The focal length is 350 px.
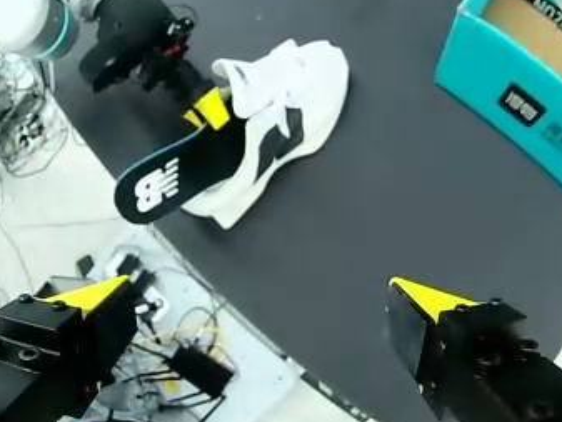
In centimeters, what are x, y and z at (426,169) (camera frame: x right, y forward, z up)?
(19.1, 43.6, 5.0)

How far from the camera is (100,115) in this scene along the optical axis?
1.750 feet

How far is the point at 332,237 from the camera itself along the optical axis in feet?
1.444

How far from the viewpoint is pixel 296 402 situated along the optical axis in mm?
1103

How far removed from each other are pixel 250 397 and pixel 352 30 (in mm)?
1067

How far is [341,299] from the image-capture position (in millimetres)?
425

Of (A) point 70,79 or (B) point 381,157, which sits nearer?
(B) point 381,157

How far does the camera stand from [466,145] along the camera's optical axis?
1.415ft

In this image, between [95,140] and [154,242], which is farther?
[154,242]

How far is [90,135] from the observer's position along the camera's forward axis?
53.0 cm

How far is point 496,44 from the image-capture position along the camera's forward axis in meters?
0.305

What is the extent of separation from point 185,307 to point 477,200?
957 millimetres

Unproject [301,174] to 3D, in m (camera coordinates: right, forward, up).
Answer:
(0.026, 0.461, 0.048)

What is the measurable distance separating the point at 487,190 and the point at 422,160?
102 millimetres

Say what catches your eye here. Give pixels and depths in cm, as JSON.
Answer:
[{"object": "shoe", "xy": [286, 102], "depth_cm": 39.6}]

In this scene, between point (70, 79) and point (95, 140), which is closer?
point (95, 140)

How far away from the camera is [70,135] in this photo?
1469mm

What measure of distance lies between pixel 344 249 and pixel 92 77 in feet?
1.133
